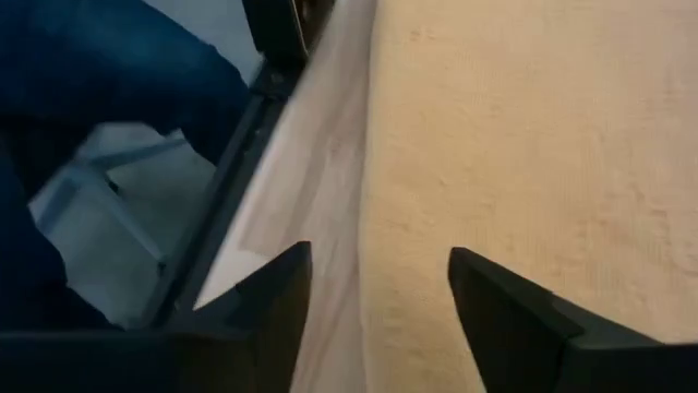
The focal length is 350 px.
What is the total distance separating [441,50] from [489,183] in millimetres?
82

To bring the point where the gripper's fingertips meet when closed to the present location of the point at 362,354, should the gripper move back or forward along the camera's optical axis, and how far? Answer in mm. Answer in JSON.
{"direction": "forward", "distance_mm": 28}

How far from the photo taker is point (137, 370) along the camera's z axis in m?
0.04

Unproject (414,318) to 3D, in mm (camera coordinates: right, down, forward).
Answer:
(26, 47, 139)

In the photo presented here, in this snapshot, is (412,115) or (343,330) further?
(412,115)

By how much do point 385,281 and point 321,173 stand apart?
0.06 metres

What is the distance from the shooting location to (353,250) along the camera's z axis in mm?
154

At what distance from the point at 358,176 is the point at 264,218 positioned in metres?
0.05

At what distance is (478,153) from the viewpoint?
16.9cm

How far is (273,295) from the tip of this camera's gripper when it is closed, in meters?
0.05

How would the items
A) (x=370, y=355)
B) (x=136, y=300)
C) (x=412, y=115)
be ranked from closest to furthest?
(x=370, y=355) < (x=412, y=115) < (x=136, y=300)

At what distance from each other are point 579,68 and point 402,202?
0.13 meters

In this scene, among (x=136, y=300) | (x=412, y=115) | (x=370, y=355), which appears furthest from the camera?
(x=136, y=300)

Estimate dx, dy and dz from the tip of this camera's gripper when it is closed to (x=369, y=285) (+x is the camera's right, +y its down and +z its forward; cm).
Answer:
(-0.2, 1.7, 3.6)

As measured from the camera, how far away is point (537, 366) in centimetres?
6.5

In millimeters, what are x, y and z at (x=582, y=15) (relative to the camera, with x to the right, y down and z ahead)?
(136, -106, 203)

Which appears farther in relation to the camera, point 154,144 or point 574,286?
point 154,144

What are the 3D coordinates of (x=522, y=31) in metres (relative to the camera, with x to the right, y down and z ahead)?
(0.099, -0.095, 0.199)

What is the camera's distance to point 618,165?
0.17 m

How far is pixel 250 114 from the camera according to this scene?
0.19m

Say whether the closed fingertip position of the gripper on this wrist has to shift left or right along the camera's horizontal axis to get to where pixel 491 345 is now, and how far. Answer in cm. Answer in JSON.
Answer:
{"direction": "right", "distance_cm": 2.2}

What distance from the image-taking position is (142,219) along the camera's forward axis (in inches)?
40.54

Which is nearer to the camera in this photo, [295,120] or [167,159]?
[295,120]

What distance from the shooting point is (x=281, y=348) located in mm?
73

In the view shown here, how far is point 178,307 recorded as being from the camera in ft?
0.47

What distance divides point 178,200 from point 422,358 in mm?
1069

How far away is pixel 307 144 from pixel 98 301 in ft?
3.41
